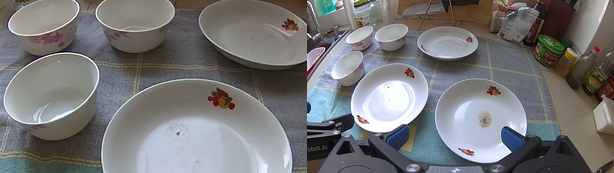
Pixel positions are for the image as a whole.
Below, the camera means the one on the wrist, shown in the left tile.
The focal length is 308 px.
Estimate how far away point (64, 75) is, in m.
0.362
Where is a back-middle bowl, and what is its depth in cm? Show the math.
Pixel: (135, 20)
Endpoints: (99, 22), (170, 22)
Apparent size = 170 - 99 = 71 px
Real size ≈ 10.3 cm
Depth = focal length × real size / apparent size = 308 × 10.3 / 71 = 44.7 cm
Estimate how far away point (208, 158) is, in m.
0.315
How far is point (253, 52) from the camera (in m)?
0.433
